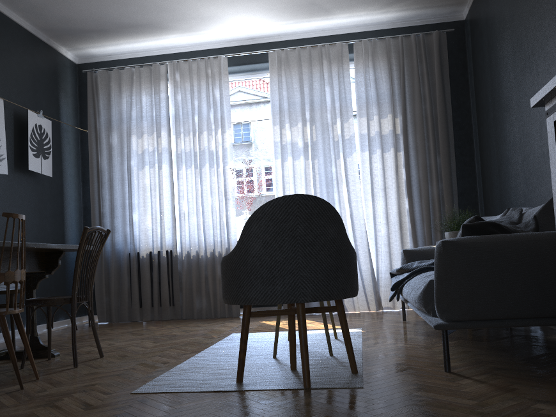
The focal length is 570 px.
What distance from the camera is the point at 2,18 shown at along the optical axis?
5209 millimetres

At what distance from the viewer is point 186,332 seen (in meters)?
4.71

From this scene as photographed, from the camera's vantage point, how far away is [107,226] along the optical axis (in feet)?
20.3

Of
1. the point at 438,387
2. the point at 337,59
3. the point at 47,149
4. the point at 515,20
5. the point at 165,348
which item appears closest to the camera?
the point at 438,387

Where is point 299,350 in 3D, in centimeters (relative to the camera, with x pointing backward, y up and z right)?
(-336, -85, 13)

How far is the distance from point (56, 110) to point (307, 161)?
2.71m

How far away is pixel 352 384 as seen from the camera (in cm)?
235

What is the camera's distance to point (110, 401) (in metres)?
2.29

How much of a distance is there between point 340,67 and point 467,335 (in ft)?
10.8

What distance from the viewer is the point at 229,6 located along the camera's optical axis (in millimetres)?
5483

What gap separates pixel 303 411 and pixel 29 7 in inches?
189

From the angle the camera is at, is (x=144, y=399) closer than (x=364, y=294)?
Yes

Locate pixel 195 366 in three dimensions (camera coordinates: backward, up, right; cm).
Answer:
(-300, -84, -44)

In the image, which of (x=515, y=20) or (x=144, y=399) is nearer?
(x=144, y=399)

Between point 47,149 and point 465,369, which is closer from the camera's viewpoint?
point 465,369

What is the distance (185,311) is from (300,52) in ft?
9.73

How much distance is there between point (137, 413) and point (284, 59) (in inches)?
182

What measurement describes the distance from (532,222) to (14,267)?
2913mm

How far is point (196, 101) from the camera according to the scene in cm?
613

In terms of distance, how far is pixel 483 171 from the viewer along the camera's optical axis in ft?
18.1

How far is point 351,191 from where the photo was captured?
18.8ft

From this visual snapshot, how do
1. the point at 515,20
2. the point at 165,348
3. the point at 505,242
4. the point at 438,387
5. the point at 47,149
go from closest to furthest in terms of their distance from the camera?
the point at 438,387
the point at 505,242
the point at 165,348
the point at 515,20
the point at 47,149

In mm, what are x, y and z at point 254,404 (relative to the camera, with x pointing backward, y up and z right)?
(-2108, -740, -88)
